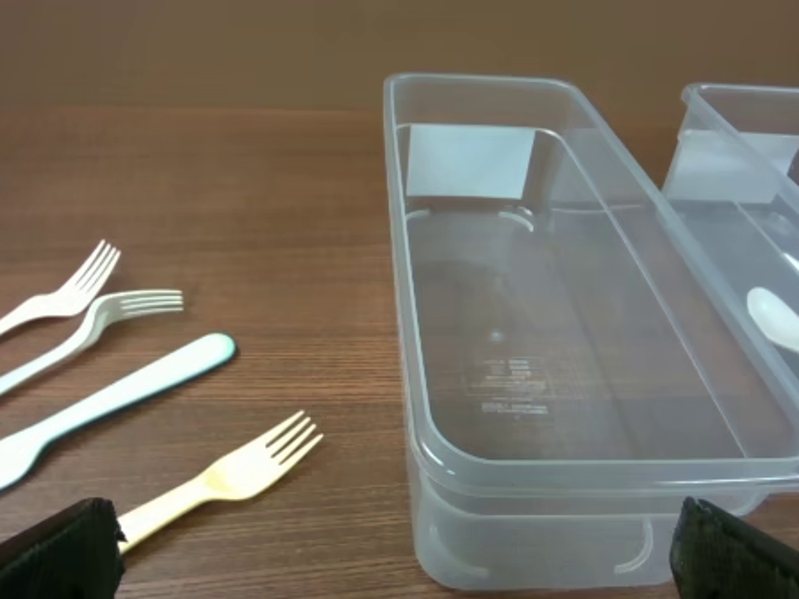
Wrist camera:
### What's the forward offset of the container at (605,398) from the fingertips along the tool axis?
About 19.3 centimeters

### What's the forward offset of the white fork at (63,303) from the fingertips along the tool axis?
About 23.7 centimeters

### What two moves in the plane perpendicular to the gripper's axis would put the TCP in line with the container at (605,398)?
Right by 11.1 centimeters; down by 10.3 centimeters

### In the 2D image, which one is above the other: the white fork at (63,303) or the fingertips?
The white fork at (63,303)

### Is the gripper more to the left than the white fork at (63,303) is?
No

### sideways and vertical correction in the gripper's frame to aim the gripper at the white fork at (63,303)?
Left by 19.8 centimeters; down by 6.6 centimeters

